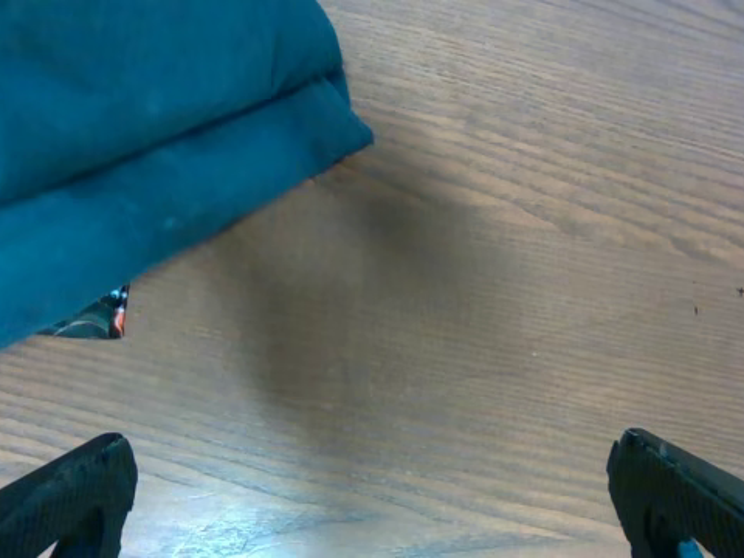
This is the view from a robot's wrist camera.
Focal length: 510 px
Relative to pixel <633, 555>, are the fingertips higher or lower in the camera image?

Higher.

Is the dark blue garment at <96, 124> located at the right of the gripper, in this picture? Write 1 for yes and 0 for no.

0

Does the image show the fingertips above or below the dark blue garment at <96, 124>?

Below.

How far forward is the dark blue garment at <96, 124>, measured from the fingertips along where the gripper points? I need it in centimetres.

13.4 cm.

